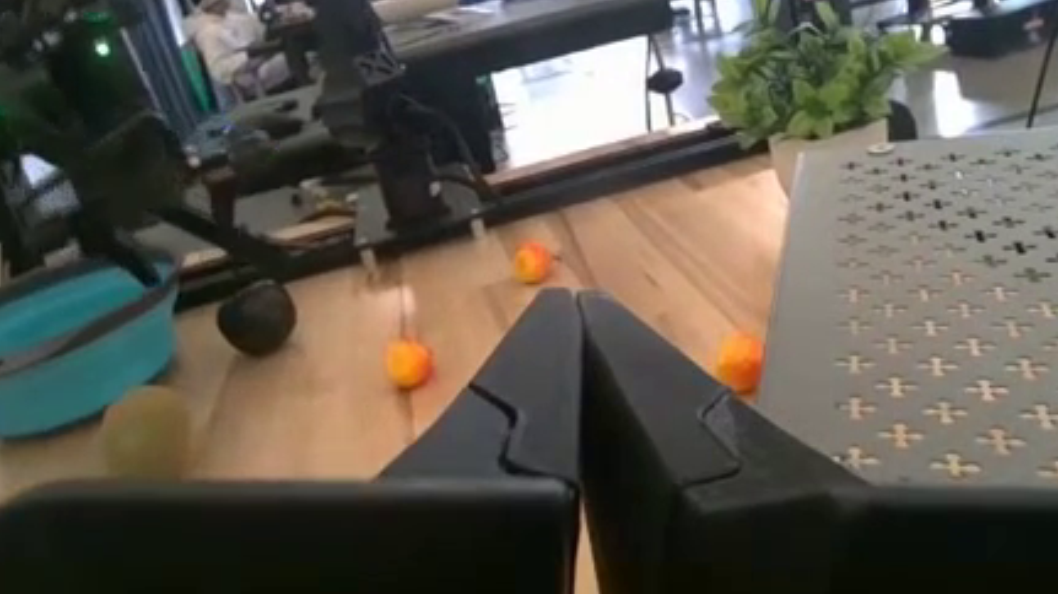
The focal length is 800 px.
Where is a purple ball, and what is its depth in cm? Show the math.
Position in the image: (254, 320)
Endpoints: (229, 340), (290, 299)
Span in the image = sqrt((290 - 229)^2 + (340 - 299)^2) = 73 px
Physical span ≈ 5.4 cm
Depth = focal length * physical span / span in the image = 800 * 5.4 / 73 = 59.2 cm
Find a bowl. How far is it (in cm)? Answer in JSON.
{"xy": [52, 349], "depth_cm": 53.0}
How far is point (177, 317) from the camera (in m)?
0.744
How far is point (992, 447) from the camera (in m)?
0.146
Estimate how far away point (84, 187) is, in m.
0.532
